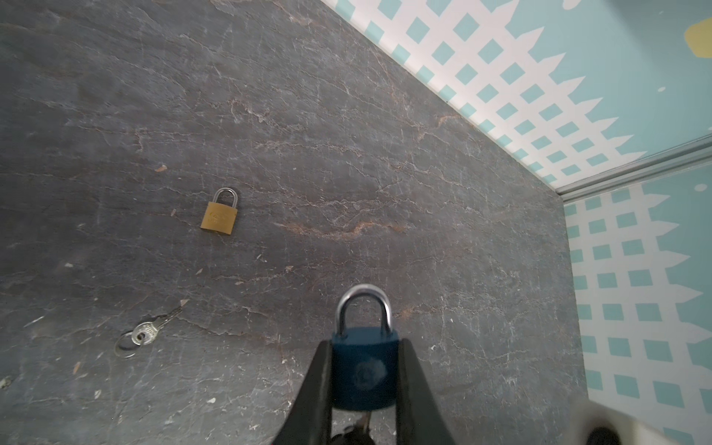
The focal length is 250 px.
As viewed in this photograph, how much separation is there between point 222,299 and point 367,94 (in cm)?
31.7

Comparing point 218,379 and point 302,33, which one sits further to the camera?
point 302,33

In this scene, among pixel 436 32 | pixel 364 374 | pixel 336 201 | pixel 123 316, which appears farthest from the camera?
pixel 436 32

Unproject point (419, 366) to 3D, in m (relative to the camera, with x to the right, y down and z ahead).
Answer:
(0.018, 0.044, 0.077)

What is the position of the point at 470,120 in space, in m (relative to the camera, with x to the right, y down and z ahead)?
(0.242, -0.194, 0.548)

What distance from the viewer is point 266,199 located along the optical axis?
26.1 centimetres

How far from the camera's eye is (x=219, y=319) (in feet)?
0.701

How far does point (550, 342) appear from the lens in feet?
1.426

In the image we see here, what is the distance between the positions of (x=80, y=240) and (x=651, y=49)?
2.378 ft

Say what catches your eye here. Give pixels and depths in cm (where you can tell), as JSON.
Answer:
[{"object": "brass padlock", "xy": [219, 215], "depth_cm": 22.6}, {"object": "steel shackle", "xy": [363, 304]}, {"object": "blue padlock", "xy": [363, 375], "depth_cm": 7.6}, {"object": "table", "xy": [347, 134], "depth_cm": 33.7}]

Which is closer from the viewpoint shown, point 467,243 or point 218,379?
point 218,379

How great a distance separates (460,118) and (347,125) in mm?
264

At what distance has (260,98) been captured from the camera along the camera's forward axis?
0.289 meters

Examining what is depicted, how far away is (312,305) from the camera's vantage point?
254mm

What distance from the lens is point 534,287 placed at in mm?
456

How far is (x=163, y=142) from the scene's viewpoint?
0.753ft

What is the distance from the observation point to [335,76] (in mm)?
356

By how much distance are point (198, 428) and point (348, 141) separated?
305 mm
